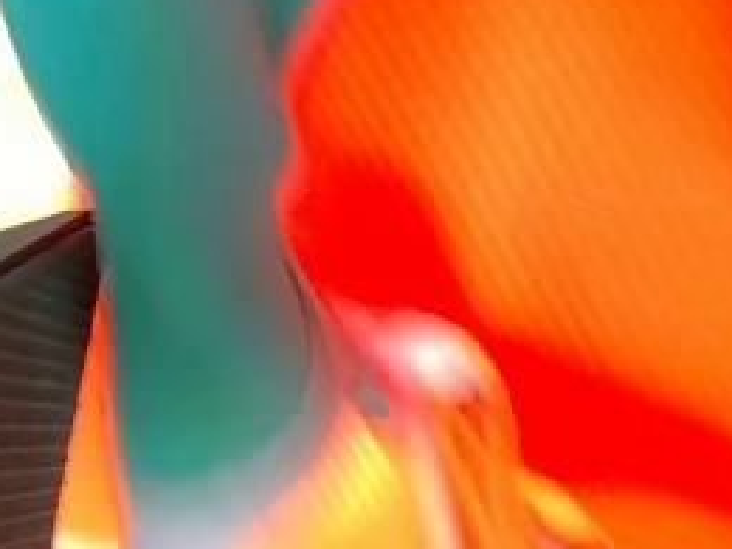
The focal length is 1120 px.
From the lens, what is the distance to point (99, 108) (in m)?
0.091

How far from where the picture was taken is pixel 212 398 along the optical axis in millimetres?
118

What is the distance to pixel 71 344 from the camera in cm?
9.3

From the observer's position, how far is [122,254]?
99 millimetres

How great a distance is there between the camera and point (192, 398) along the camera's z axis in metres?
0.116

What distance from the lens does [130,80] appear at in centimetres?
9.0

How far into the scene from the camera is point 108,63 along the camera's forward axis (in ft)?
0.292

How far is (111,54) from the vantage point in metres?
0.089
